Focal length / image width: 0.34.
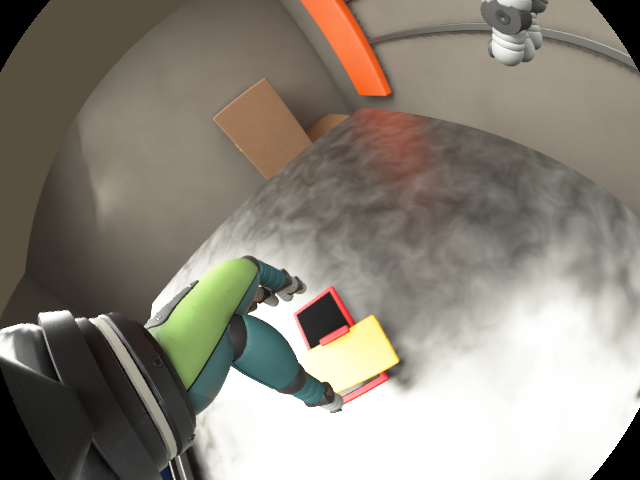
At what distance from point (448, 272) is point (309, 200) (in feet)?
1.014

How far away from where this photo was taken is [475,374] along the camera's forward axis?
148 mm

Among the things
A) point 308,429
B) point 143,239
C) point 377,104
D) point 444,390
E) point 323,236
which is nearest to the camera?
point 444,390

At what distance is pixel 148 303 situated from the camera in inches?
58.91

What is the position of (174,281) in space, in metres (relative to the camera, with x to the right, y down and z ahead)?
(-0.490, 0.140, 0.610)

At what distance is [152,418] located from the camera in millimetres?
32

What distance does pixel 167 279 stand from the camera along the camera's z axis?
1.492 metres

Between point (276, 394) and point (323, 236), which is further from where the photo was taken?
point (323, 236)

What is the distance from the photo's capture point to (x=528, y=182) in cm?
21.0

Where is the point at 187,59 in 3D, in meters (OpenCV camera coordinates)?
(-0.784, -1.069, 0.798)

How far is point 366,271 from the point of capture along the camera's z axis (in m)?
0.287

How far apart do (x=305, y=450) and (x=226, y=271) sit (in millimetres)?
249

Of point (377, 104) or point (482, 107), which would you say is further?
point (377, 104)

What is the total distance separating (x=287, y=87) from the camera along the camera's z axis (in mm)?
1181

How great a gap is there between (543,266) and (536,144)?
0.713 metres

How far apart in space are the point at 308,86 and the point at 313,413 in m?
1.626

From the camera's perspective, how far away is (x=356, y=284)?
0.932 ft

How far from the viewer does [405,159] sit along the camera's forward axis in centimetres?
37.3

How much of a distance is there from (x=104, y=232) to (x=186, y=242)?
0.701 metres

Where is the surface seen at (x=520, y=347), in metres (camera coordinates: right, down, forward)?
(0.202, 0.108, 0.133)

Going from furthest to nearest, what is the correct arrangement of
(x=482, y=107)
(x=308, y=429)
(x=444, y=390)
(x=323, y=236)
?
1. (x=482, y=107)
2. (x=323, y=236)
3. (x=308, y=429)
4. (x=444, y=390)

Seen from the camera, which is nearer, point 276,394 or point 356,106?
point 276,394

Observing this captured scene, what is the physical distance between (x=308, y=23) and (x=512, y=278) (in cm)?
157.3
